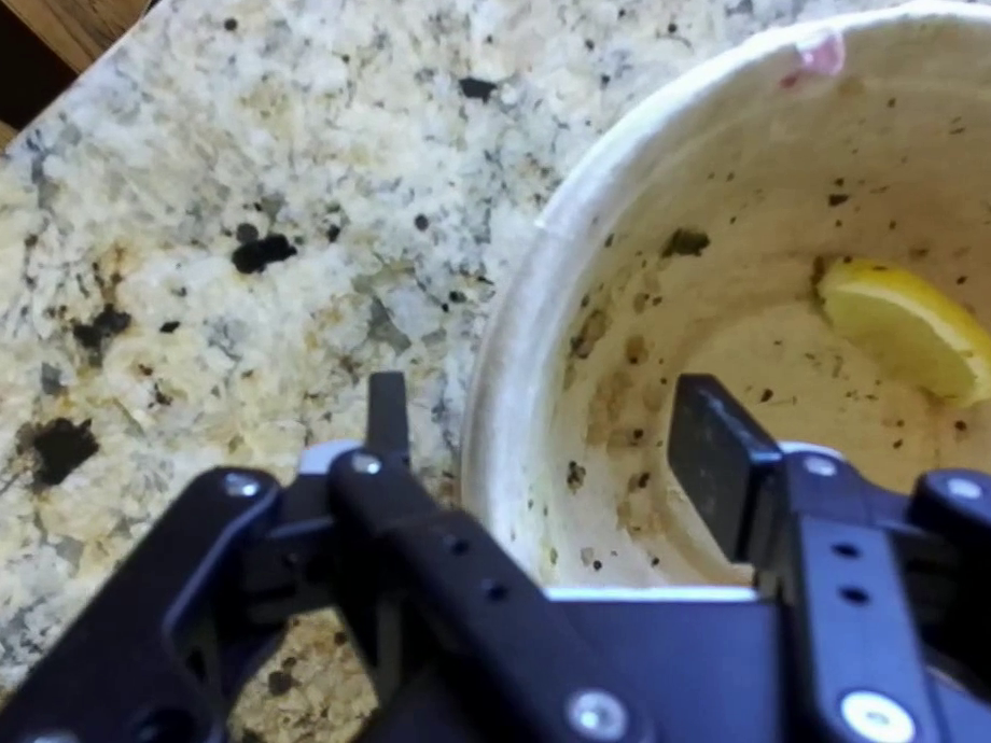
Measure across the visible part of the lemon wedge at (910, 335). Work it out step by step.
Physical span ≈ 2.7 cm
Edges: (885, 371), (941, 292)
Span in the image = √((941 - 885)² + (371 - 292)²) = 97 px
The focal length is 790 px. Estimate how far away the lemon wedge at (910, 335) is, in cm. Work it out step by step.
Depth = focal length × physical span / span in the image = 790 × 2.7 / 97 = 22.0 cm
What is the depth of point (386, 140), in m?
0.224
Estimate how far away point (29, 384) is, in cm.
22.0
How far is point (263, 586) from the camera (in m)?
0.114
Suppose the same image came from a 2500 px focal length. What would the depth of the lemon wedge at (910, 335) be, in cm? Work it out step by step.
Depth = focal length × physical span / span in the image = 2500 × 2.7 / 97 = 69.6 cm
